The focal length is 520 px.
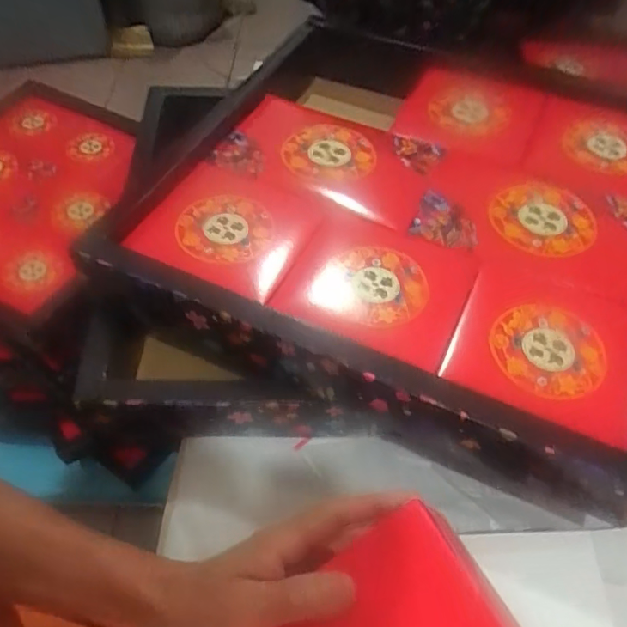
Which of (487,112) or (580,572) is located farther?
(487,112)

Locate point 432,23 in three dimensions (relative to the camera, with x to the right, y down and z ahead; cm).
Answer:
(19.2, -46.0, 92.3)

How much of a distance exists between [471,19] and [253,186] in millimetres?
695

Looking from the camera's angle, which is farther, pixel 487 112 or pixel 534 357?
pixel 487 112

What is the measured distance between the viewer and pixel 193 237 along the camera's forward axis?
42.3 centimetres

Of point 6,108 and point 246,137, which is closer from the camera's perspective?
point 246,137

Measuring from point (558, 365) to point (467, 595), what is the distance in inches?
8.37

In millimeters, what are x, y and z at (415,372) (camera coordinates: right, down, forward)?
(65, 40, 332)

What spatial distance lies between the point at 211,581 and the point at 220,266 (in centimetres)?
24.3

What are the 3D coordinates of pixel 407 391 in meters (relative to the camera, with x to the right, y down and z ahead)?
(0.059, 0.051, 0.323)

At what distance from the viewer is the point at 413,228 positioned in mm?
449

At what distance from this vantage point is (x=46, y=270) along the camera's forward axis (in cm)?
73.9

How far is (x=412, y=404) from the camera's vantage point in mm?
332

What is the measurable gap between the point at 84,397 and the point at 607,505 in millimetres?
362

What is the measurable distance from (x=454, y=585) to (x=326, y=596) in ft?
0.19

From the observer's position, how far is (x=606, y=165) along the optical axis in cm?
50.9

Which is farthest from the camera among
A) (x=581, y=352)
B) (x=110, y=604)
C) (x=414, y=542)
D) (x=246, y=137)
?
(x=246, y=137)

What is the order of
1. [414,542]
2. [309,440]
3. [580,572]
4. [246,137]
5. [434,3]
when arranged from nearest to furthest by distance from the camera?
[414,542] → [580,572] → [309,440] → [246,137] → [434,3]

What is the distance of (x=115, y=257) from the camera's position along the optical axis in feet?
1.25

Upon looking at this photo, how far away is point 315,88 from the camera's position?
651mm

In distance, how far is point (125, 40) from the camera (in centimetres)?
244.1

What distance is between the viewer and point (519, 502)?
0.40 meters

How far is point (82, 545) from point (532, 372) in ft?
1.01
